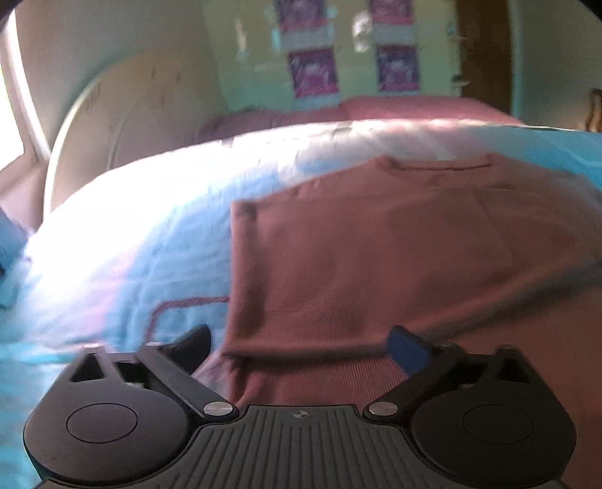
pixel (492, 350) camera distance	0.14 m
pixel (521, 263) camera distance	0.19 m
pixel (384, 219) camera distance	0.25 m
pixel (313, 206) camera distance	0.28 m
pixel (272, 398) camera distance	0.15 m
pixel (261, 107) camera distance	2.19 m
